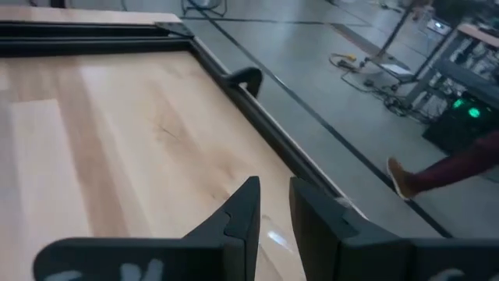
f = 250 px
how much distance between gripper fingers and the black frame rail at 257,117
That's about 26.9 cm.
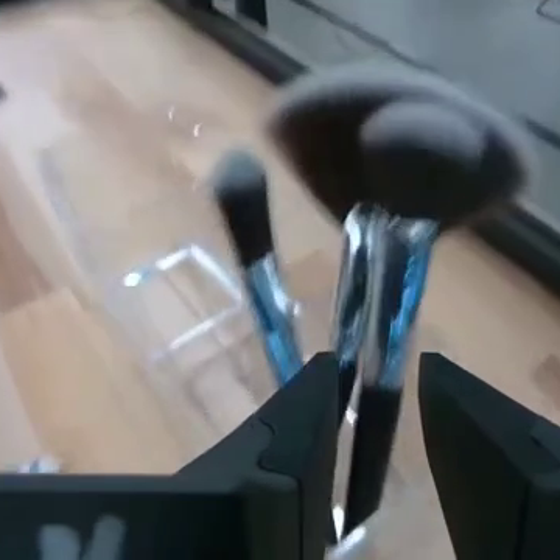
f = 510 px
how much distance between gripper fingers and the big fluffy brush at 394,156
That's about 4.7 cm.
